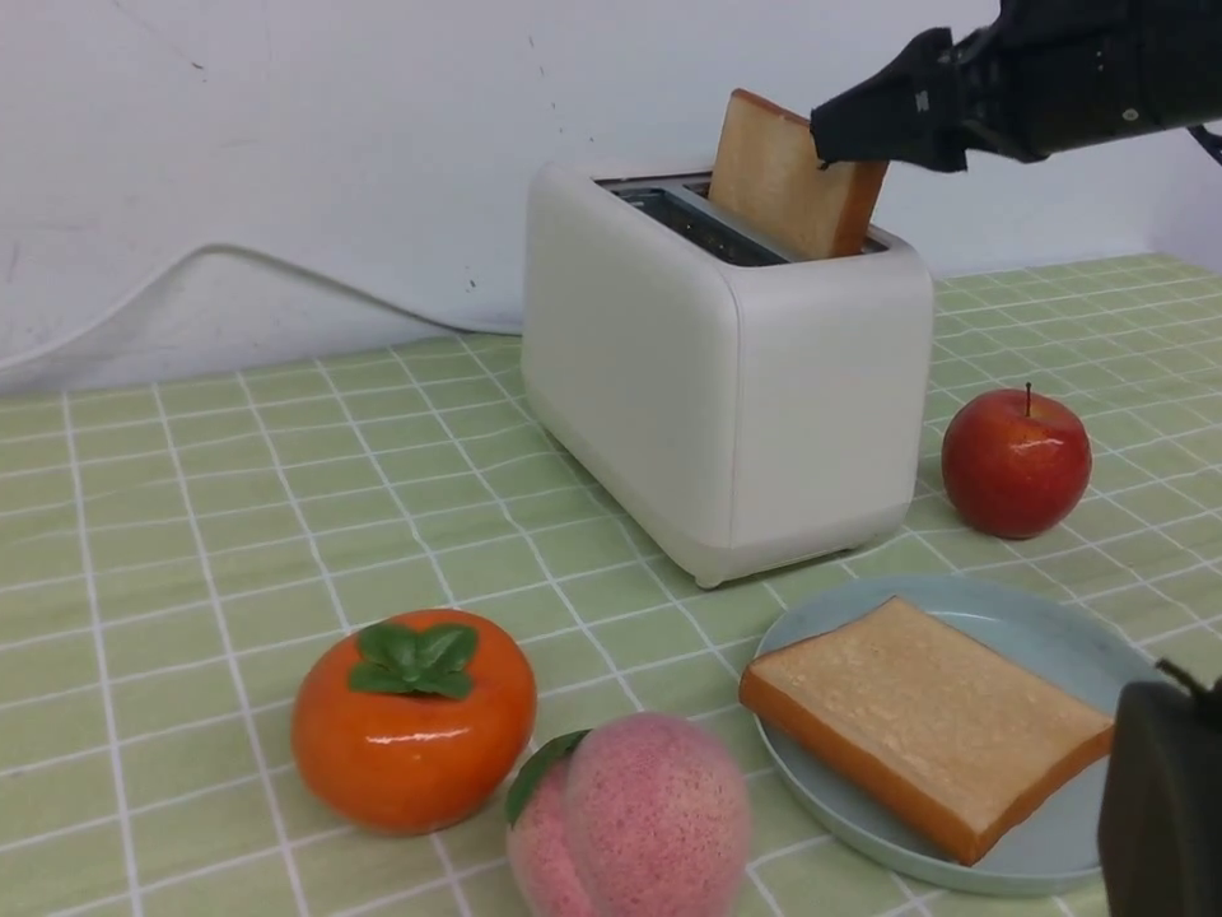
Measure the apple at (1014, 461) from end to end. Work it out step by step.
True size ≈ 8.2 cm
Edges: (960, 516), (1067, 409)
Size in pixels = √((1067 - 960)² + (516 - 409)²) = 151 px
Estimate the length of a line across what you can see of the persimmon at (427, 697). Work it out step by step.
True size ≈ 8.5 cm
Edges: (337, 811), (489, 621)
Size in pixels = √((489 - 337)² + (811 - 621)²) = 243 px
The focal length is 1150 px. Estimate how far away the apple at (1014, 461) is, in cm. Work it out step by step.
Depth = focal length × true size / size in pixels = 1150 × 8.2 / 151 = 62.5 cm
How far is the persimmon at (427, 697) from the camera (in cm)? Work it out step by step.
Depth = focal length × true size / size in pixels = 1150 × 8.5 / 243 = 40.2 cm
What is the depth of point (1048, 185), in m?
1.06
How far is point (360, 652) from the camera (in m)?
0.41
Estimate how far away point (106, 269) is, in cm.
69.9
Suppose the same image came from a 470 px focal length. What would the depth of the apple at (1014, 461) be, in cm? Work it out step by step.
Depth = focal length × true size / size in pixels = 470 × 8.2 / 151 = 25.5 cm
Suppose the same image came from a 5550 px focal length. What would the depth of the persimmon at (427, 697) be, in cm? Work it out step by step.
Depth = focal length × true size / size in pixels = 5550 × 8.5 / 243 = 194.1 cm
